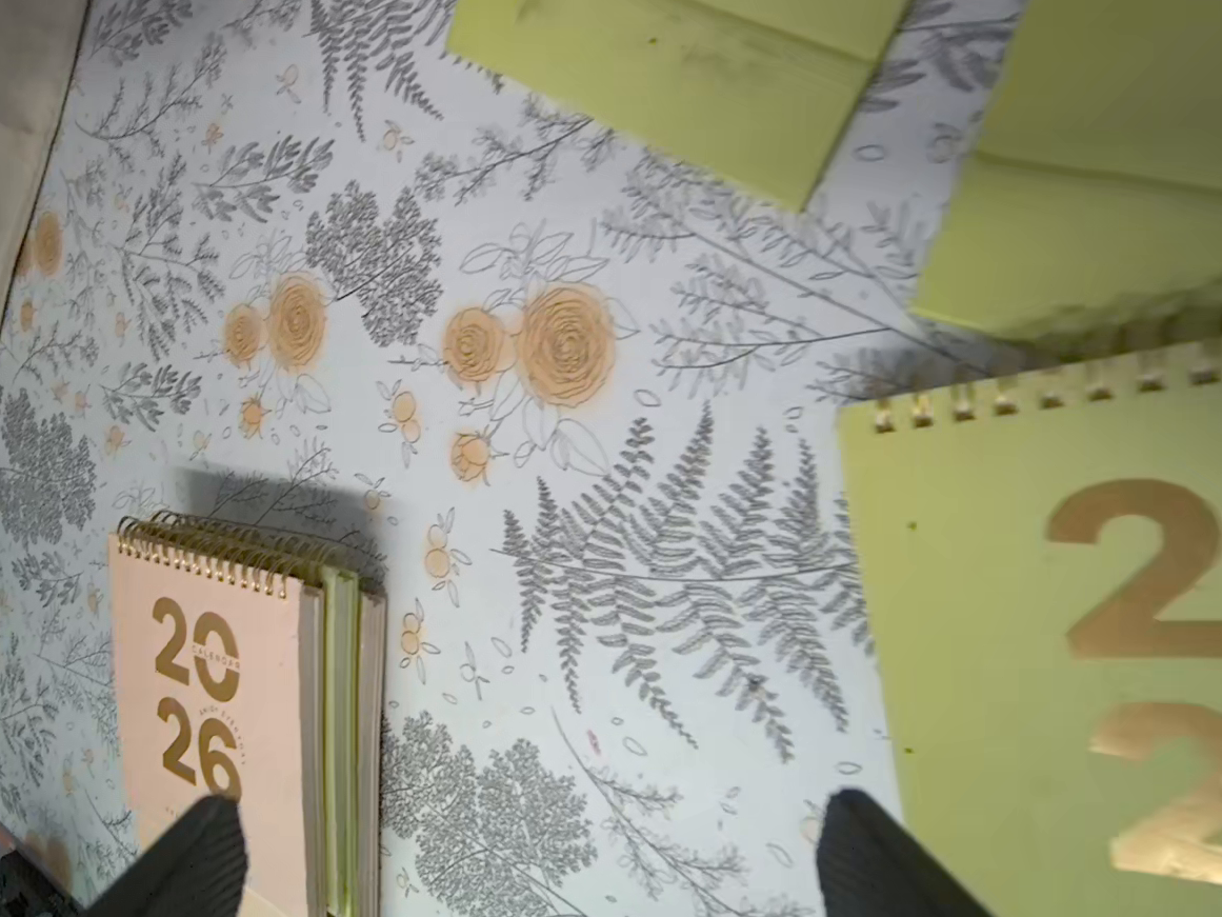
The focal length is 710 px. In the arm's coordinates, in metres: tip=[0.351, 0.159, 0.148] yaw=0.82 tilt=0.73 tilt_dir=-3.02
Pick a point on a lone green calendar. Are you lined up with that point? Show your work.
Lone green calendar: pixel (1207, 668)
Where the gripper would land if it went straight down: (790, 607)
Offset right in the image ≈ 0.088 m
Offset up in the image ≈ 0.004 m
Image right, in the arm's axes = (cos(yaw), sin(yaw)) = (cos(0.82), sin(0.82)) = (0.682, 0.731)
Image up, in the arm's axes = (-sin(yaw), cos(yaw)) = (-0.731, 0.682)
Move = offset right × image right + offset up × image up = 0.088 × (0.682, 0.731) + 0.004 × (-0.731, 0.682) = (0.057, 0.067) m
Target = tip + move = (0.351, 0.159) + (0.057, 0.067) = (0.408, 0.226) m
Distance to move = √(0.057² + 0.067²) = 0.088 m
Lined up (within 0.02 m)? 0.088 ≥ 0.02, so no
